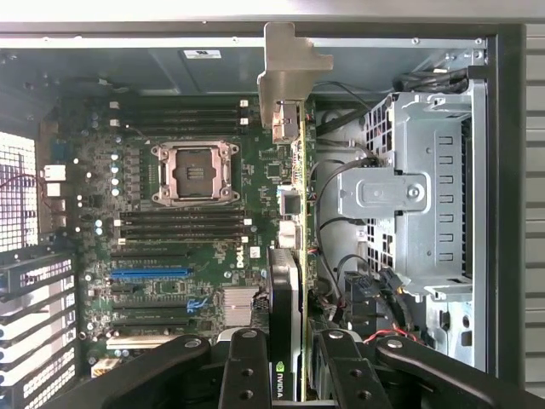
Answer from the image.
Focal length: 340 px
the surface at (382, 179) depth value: 32 cm
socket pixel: (195, 173)
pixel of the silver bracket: (290, 69)
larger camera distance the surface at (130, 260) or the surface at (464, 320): The surface at (130, 260)
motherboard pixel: (213, 246)
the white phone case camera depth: Not found
